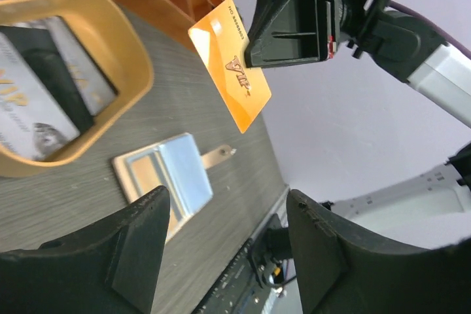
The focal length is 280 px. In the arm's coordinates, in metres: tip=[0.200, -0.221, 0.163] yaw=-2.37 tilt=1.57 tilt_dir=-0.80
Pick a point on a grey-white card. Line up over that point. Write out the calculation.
Grey-white card: at (3, 97)
Where the gripper would land: (53, 247)
Error right in the picture ≈ -0.082 m
Error up in the picture ≈ 0.067 m
Picture right, in the arm's axes = (cos(yaw), sin(yaw)) = (cos(-2.37), sin(-2.37)) = (-0.717, -0.697)
Picture up, in the arm's axes = (-sin(yaw), cos(yaw)) = (0.697, -0.717)
Move = error right × picture right + error up × picture up = -0.082 × (-0.717, -0.697) + 0.067 × (0.697, -0.717) = (0.105, 0.009) m
Goal = tip + move = (0.200, -0.221) + (0.105, 0.009) = (0.305, -0.212) m
Distance to move = √(0.105² + 0.009²) = 0.105 m
Lined up to begin with (within 0.02 m)? 0.105 ≥ 0.02, so no
